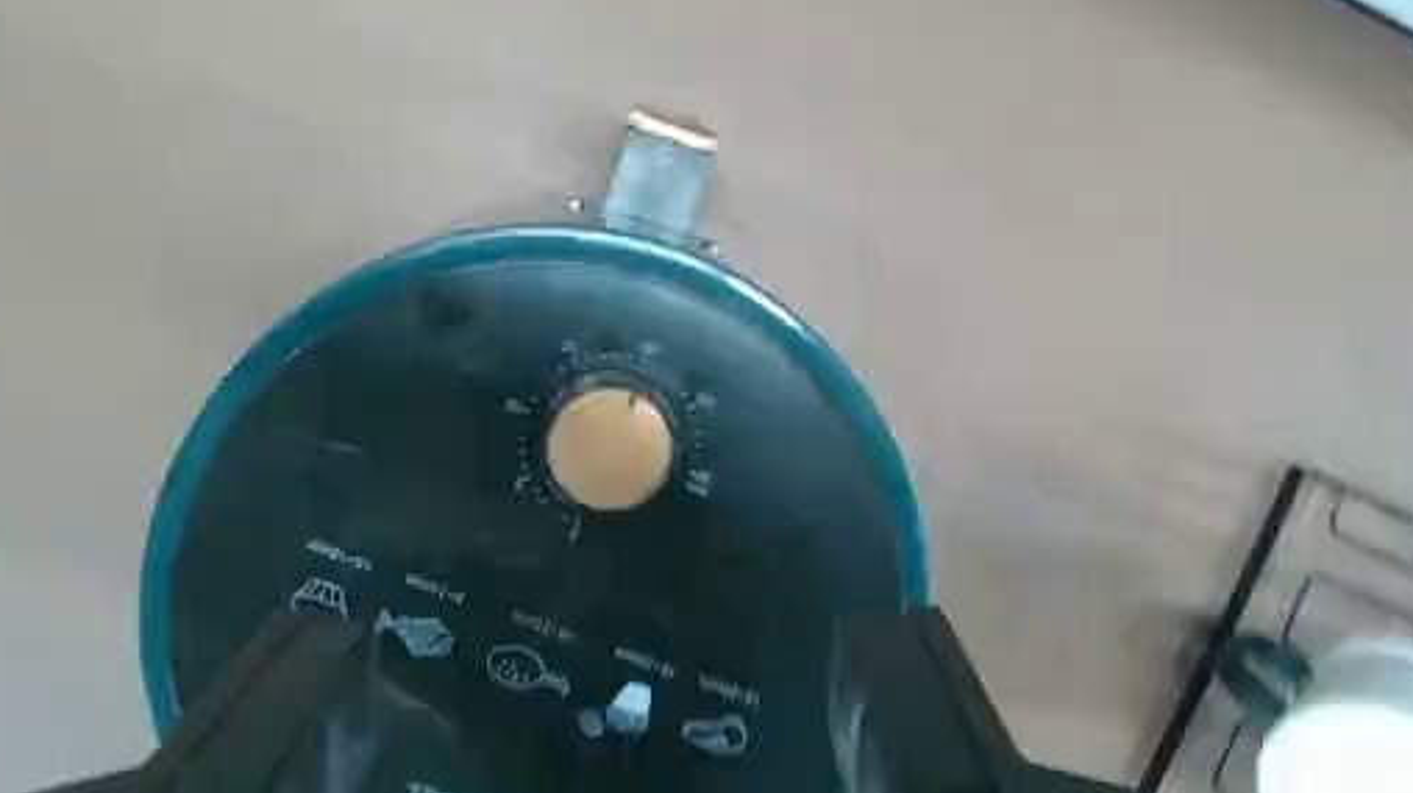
The breadth of the round tan knob is about 30 mm.
